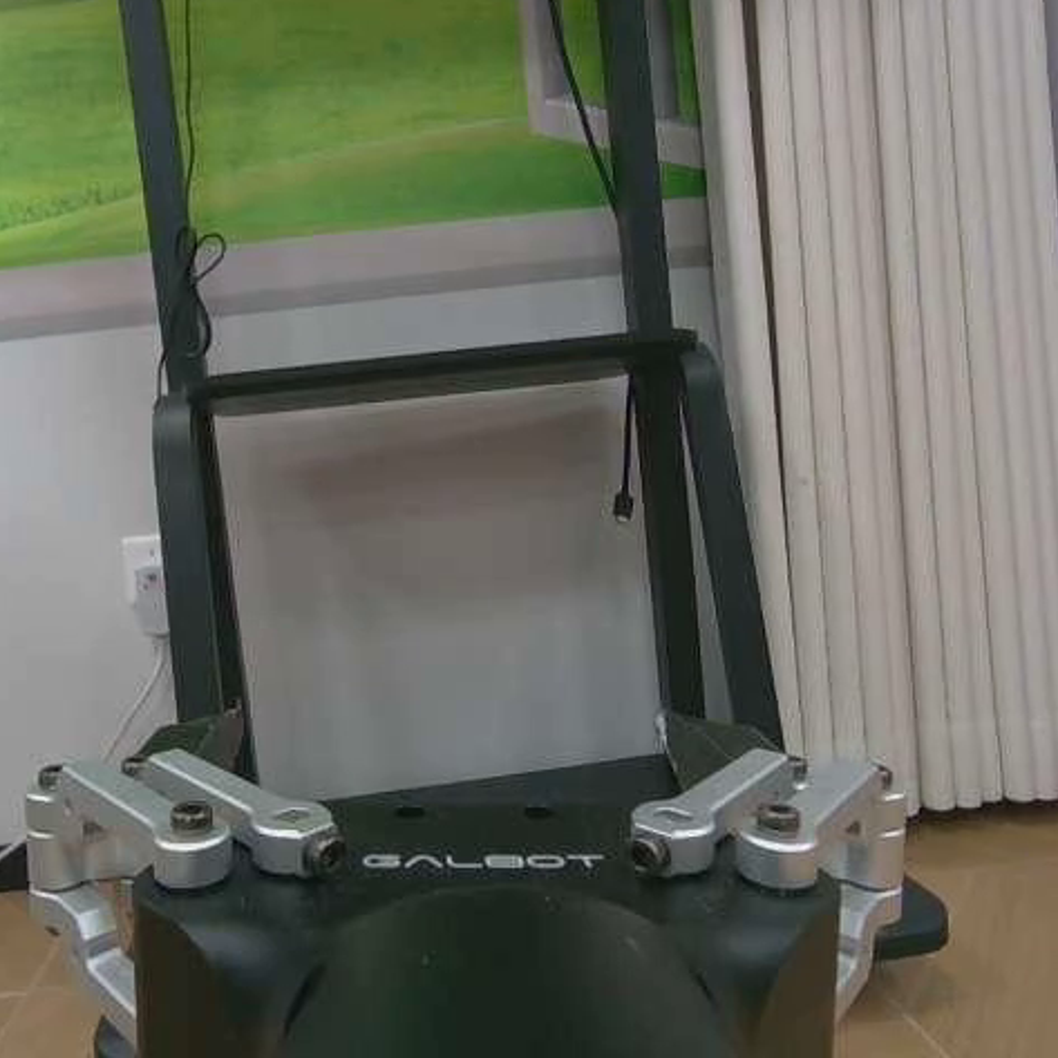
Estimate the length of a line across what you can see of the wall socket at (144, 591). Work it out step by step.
True span ≈ 12.0 cm
Edges: (140, 535), (148, 633)
Span in the image = sqrt((148 - 140)^2 + (633 - 535)^2) = 98 px
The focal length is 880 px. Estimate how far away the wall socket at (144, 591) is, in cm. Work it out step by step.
Distance from the camera = focal length * true span / span in the image = 880 * 12.0 / 98 = 107.8 cm
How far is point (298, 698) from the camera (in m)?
1.10
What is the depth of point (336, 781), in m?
1.11
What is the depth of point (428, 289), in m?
1.07
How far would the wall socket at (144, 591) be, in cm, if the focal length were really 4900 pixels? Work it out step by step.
Distance from the camera = focal length * true span / span in the image = 4900 * 12.0 / 98 = 600.0 cm
